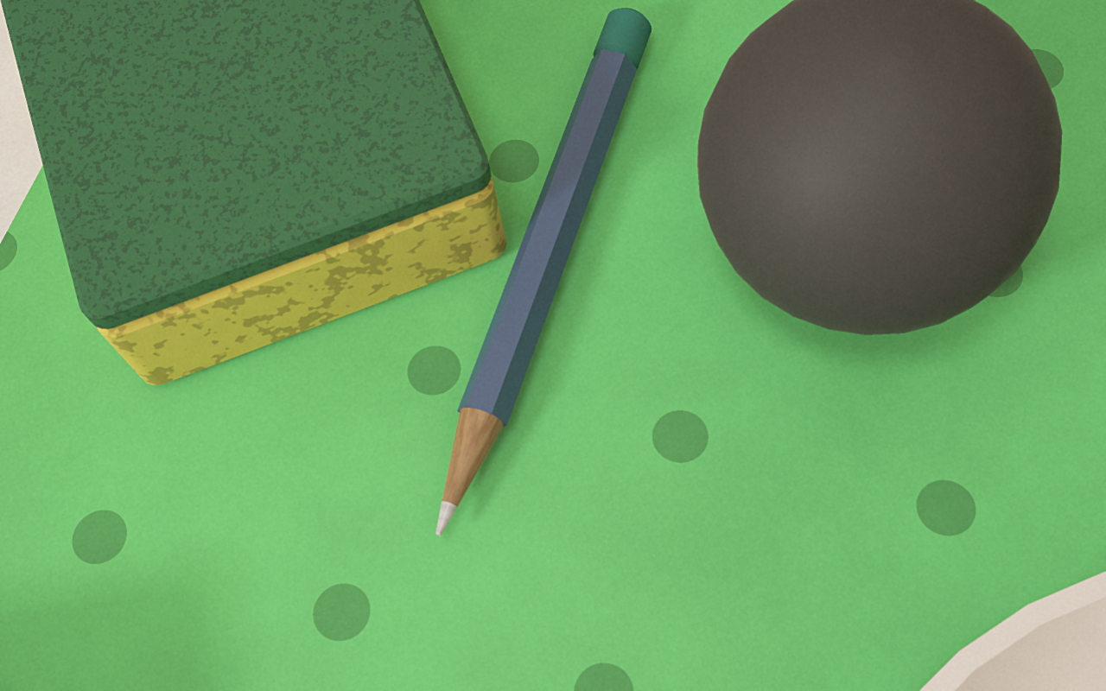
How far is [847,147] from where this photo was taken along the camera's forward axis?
0.616 ft

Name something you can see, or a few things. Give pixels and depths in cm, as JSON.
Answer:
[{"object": "pencil", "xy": [543, 251], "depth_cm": 23.5}]

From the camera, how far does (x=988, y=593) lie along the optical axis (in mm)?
212

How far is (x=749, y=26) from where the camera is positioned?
0.859 feet

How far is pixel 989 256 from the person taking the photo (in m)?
0.195

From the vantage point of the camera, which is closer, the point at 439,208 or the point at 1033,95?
the point at 1033,95

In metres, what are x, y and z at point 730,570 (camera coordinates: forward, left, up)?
(0.217, -0.029, -0.037)

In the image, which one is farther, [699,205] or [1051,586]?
[699,205]

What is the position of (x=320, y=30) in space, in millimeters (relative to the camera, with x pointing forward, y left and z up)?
(231, 40, 55)

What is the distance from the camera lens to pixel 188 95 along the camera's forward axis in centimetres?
22.8

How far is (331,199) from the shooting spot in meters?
0.217

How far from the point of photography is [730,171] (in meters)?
0.201

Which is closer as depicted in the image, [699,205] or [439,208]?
[439,208]

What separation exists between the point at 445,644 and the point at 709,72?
0.394 feet

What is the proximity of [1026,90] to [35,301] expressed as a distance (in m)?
0.177

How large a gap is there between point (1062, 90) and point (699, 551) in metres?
0.113

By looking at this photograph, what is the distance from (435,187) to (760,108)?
55mm

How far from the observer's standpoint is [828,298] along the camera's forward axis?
20.1 centimetres
